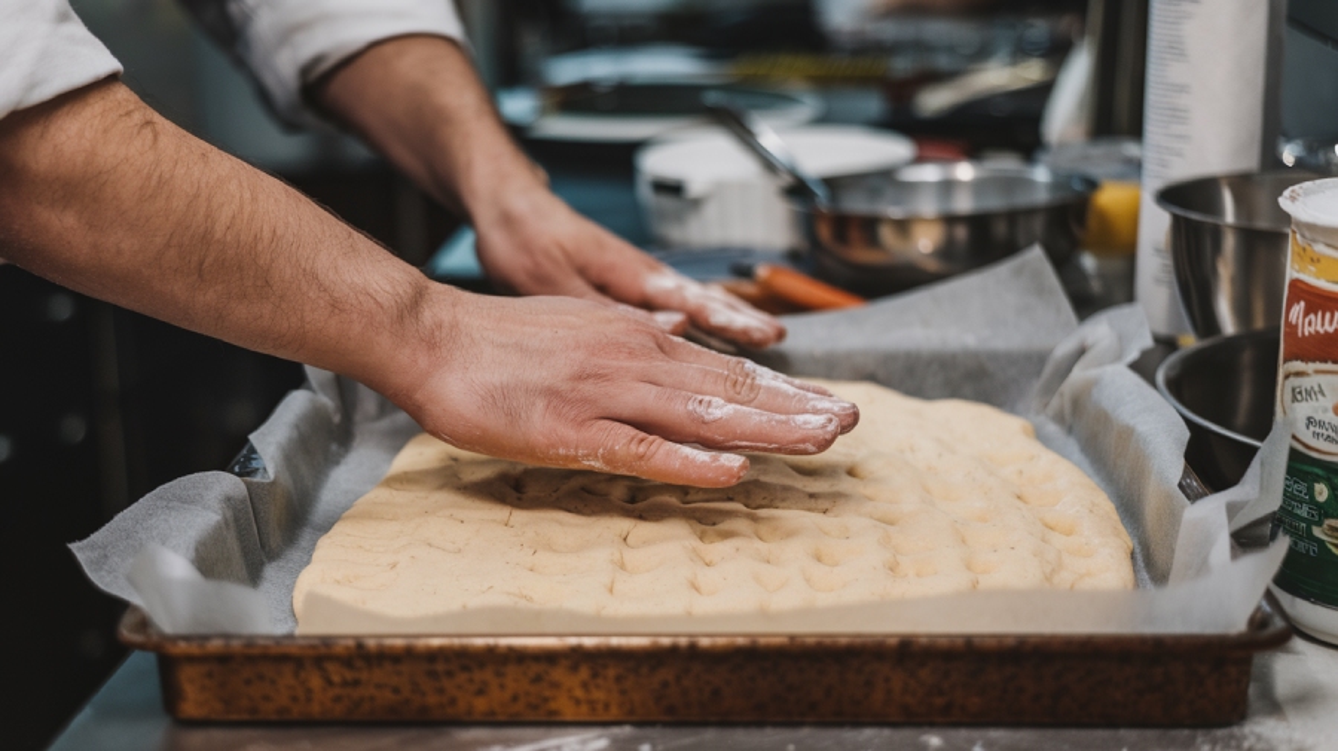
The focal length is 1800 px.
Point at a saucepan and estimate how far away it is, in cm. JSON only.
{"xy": [922, 213], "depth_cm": 104.3}
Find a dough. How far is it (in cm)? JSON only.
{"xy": [733, 537], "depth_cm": 78.5}
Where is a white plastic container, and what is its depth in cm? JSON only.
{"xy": [741, 188], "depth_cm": 119.2}
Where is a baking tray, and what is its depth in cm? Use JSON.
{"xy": [709, 672], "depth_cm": 67.2}
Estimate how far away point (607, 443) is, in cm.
76.9
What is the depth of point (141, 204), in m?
0.74
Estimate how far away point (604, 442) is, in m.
0.77
